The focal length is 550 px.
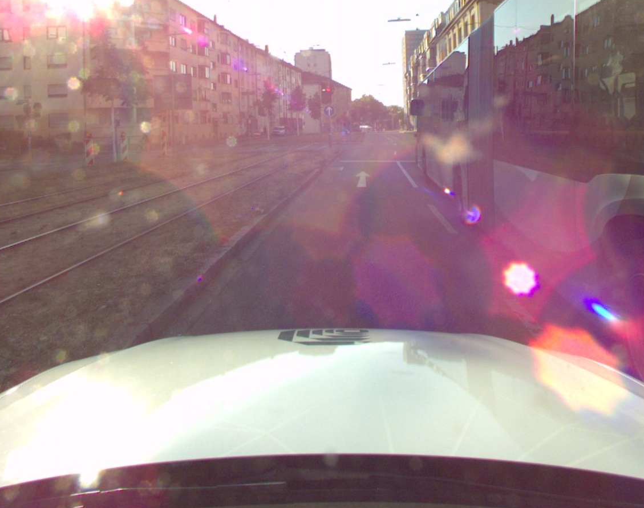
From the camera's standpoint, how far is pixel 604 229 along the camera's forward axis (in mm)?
3313

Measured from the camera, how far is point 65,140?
4822cm

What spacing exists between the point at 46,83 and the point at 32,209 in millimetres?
46370

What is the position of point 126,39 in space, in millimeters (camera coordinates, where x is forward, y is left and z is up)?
(49508, 18672, 20003)

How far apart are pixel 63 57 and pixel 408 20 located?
33.6 metres

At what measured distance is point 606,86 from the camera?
7323mm

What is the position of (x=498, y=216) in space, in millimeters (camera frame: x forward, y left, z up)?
(5917, -1868, 410)

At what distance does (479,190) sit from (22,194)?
11237 millimetres

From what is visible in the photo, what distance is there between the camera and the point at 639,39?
19.7 ft

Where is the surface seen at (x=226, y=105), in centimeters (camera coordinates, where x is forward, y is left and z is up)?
(7462, 1333, 2033)

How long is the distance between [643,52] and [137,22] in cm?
5269

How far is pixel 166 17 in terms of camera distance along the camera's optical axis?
51.9 meters

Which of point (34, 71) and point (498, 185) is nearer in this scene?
point (498, 185)

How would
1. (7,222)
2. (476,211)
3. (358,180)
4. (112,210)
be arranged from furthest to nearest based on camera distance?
(358,180), (112,210), (7,222), (476,211)

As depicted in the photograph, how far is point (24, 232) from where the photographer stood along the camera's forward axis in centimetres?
852

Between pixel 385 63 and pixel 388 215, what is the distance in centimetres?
5429

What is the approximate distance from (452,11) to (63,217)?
5605 centimetres

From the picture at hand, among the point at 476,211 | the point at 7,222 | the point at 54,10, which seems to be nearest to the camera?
the point at 476,211

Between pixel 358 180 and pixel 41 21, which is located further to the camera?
pixel 41 21

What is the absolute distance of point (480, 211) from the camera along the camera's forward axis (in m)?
6.96

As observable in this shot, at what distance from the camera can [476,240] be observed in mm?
7451

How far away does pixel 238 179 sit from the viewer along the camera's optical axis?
16.1 m

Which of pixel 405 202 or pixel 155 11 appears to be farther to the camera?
pixel 155 11
